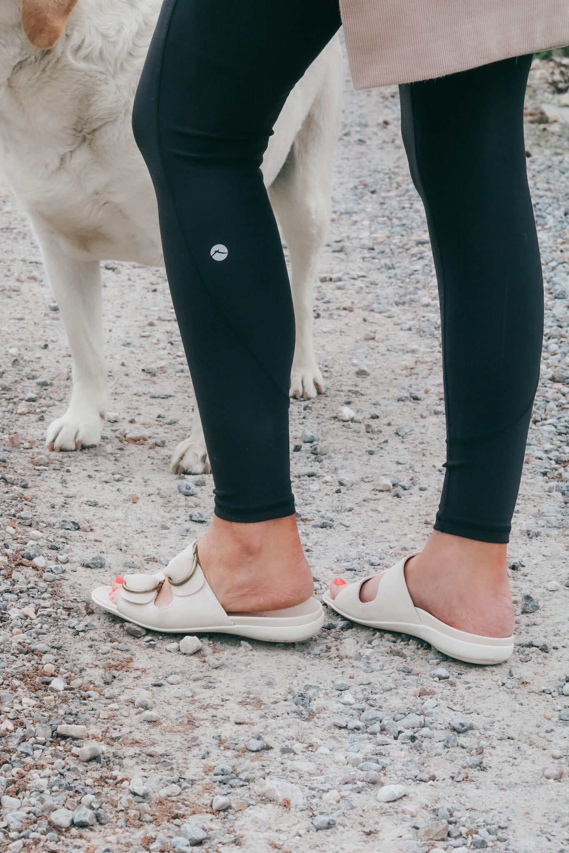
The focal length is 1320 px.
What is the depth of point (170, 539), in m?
1.694
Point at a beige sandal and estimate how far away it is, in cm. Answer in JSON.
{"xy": [202, 607], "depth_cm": 137.6}
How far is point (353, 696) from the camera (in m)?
1.326
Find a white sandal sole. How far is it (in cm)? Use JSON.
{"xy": [241, 622], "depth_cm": 137.6}
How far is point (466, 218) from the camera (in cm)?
125.1
